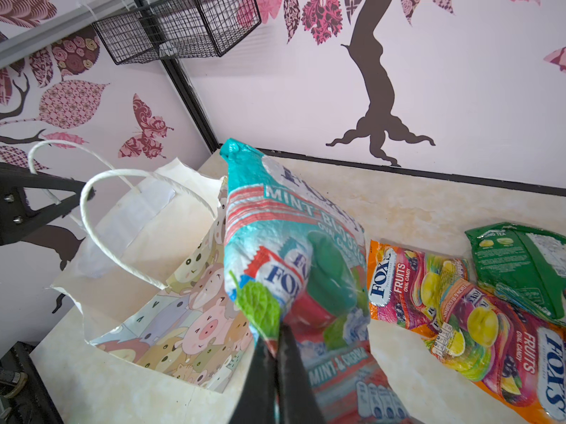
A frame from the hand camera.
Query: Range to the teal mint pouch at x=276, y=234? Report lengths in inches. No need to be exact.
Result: 4 inches
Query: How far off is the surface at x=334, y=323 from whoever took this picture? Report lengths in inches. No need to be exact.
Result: 4 inches
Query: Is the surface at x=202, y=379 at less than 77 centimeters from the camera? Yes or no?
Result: yes
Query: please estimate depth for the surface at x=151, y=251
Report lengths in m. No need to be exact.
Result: 0.35 meters
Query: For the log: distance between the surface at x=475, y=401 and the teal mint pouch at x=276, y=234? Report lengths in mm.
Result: 385 millimeters
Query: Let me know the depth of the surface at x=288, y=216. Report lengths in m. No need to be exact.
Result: 0.11 meters
